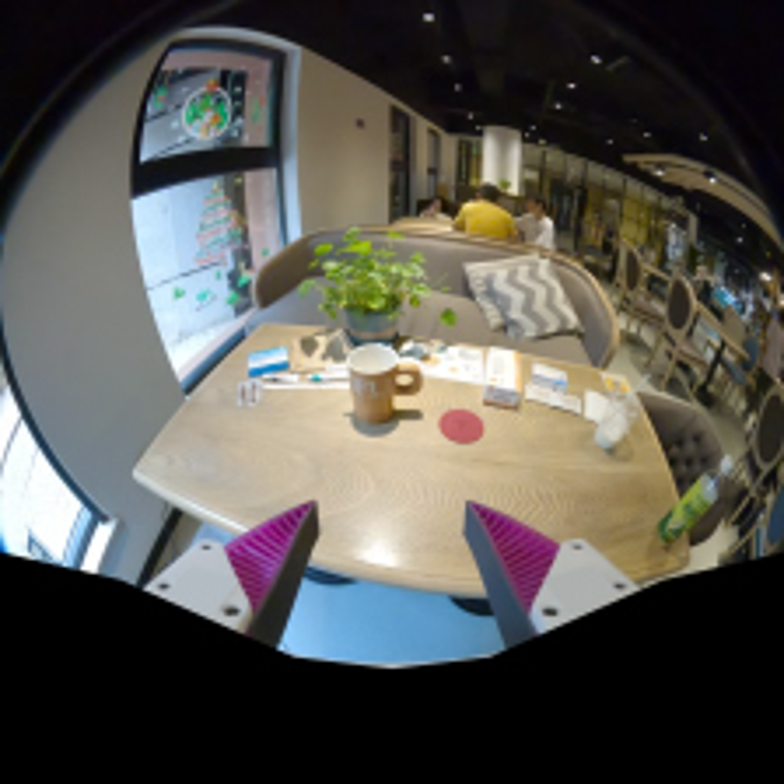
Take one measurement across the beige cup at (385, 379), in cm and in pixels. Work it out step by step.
Real size: about 14.6 cm
Edge pixels: (381, 343), (391, 419)
Apparent size = sqrt((391 - 381)^2 + (419 - 343)^2) = 77 px
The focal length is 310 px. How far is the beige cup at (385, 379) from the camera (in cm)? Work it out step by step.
Distance from the camera = focal length * real size / apparent size = 310 * 14.6 / 77 = 58.8 cm
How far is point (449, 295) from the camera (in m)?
1.590
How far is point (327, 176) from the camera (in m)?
1.840
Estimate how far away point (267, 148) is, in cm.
127.7
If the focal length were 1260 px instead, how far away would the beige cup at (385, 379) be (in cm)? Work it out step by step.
Distance from the camera = focal length * real size / apparent size = 1260 * 14.6 / 77 = 238.9 cm
